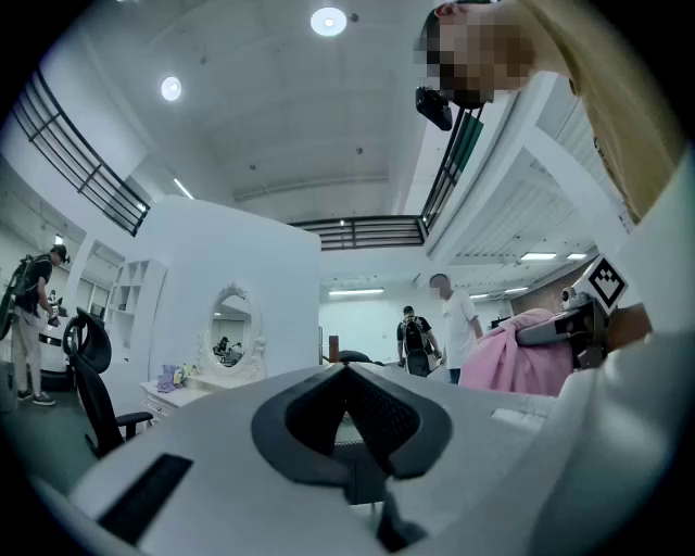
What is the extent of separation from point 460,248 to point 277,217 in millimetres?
6547

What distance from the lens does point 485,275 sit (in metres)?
4.020

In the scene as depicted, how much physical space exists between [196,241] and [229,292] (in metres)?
1.067

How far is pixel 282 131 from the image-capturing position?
132.96 inches

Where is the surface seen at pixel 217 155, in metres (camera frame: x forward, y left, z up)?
(3.521, 3.994, 3.810)

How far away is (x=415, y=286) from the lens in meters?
4.276

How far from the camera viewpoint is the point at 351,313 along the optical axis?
4068 millimetres

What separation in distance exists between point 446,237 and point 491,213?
2.651 ft

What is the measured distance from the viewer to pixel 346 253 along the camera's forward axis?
126.14 inches

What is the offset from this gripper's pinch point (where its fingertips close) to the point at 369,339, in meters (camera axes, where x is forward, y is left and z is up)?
(3.703, -0.517, -1.391)

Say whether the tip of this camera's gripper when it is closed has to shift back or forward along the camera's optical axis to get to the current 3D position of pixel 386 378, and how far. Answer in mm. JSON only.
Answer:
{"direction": "back", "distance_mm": 22}

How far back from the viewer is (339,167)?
4.601 m

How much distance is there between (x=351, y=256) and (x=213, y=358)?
268.0 cm

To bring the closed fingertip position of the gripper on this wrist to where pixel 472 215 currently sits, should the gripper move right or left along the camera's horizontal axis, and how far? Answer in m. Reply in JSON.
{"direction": "right", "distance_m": 1.590}

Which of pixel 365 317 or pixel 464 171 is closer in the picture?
pixel 464 171

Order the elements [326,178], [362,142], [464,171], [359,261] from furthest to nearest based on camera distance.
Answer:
[326,178], [362,142], [359,261], [464,171]

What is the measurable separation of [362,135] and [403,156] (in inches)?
50.62

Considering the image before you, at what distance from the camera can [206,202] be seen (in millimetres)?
1840

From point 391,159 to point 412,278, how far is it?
369.8cm

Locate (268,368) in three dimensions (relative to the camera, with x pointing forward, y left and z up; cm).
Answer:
(102.2, 56.4, -63.6)

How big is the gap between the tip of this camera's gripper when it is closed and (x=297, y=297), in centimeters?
121.1

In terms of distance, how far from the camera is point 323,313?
4.078 meters

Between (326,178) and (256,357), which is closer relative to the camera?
(256,357)

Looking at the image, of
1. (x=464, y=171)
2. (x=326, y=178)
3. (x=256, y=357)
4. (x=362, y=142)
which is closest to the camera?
(x=256, y=357)

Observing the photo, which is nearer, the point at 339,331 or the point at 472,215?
the point at 472,215

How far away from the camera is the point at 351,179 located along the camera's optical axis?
16.507 feet

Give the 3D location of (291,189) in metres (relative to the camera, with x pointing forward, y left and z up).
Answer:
(5.198, 1.987, 3.186)
